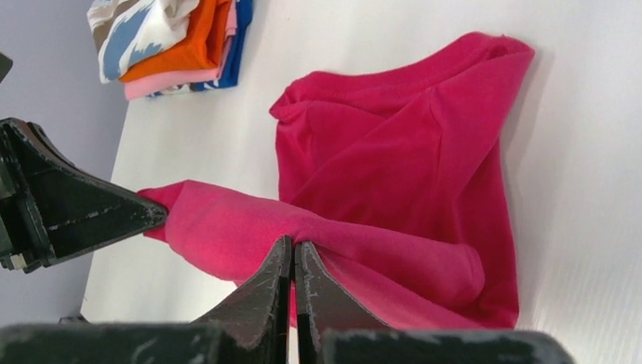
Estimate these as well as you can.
Operator: At which pixel can you see any shirt, and how far away, in cm?
Robot: (394, 152), 34 centimeters
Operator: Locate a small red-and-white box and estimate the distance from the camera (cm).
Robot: not in the image
